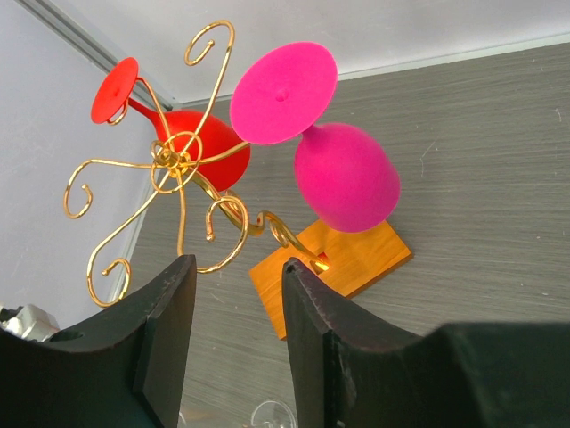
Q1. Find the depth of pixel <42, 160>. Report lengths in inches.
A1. 27.1 inches

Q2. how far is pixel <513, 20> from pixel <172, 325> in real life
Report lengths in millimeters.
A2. 623 millimeters

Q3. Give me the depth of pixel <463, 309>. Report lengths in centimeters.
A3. 47.0 centimeters

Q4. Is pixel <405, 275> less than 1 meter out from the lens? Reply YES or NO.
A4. YES

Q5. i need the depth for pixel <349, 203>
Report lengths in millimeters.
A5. 315 millimeters

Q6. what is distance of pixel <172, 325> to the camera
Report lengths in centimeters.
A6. 9.9 centimeters

